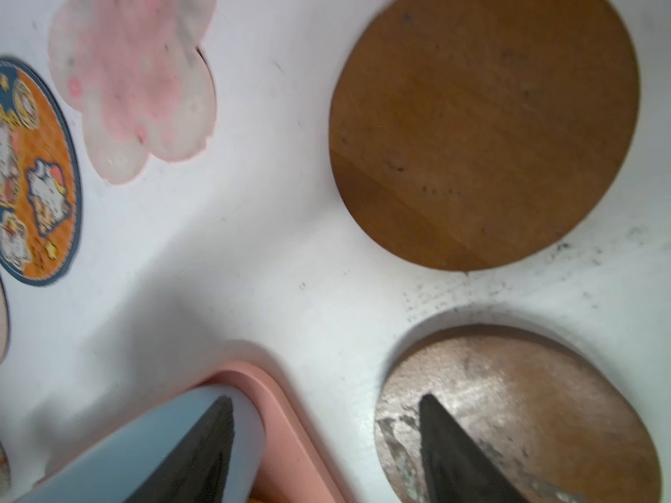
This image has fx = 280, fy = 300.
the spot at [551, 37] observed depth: 10.1 cm.
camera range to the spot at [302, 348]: 16.7 cm.
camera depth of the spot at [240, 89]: 15.4 cm.
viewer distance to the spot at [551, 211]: 10.9 cm.
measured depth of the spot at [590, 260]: 11.7 cm.
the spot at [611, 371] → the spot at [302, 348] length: 14.1 cm.
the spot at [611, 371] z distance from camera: 12.2 cm.
